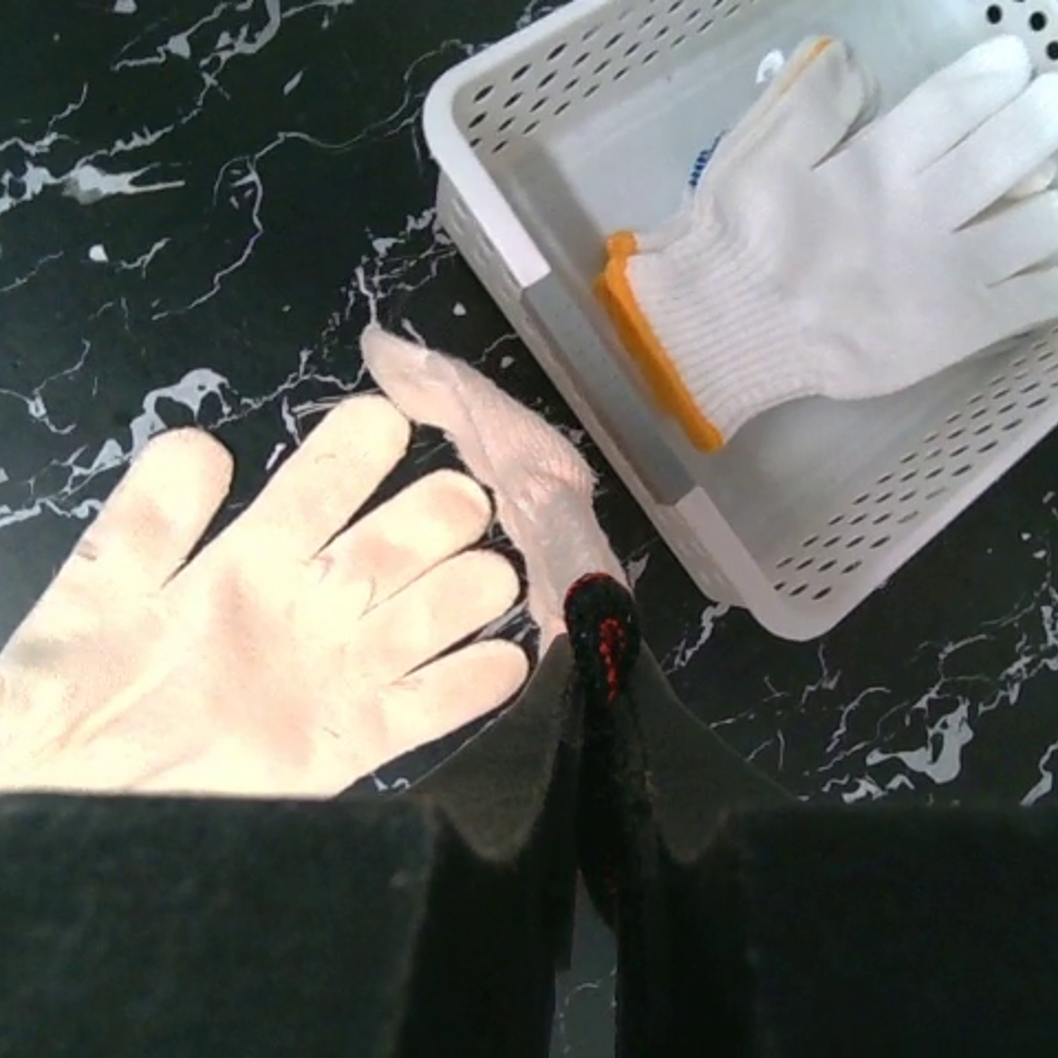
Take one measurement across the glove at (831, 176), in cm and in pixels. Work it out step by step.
Actual span ~ 14.0 cm
Edge pixels: (781, 67), (925, 377)
Span in the image = sqrt((925 - 781)**2 + (377 - 67)**2) = 342 px
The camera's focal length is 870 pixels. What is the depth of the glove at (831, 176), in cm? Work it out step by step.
Depth = focal length * actual span / span in the image = 870 * 14.0 / 342 = 35.6 cm
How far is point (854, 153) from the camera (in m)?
0.36
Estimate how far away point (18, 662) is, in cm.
28.3
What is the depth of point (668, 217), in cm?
35.8
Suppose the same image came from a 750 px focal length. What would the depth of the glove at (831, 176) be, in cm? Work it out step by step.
Depth = focal length * actual span / span in the image = 750 * 14.0 / 342 = 30.7 cm
